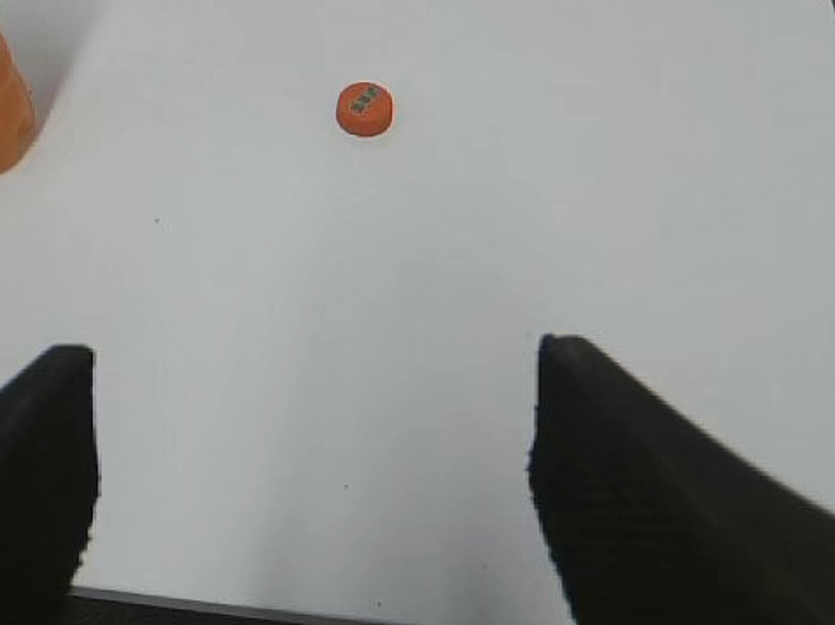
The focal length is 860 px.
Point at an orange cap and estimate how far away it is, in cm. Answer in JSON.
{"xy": [366, 107], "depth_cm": 43.8}
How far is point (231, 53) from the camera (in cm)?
47.7
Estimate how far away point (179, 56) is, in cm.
47.3
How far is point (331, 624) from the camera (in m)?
0.31
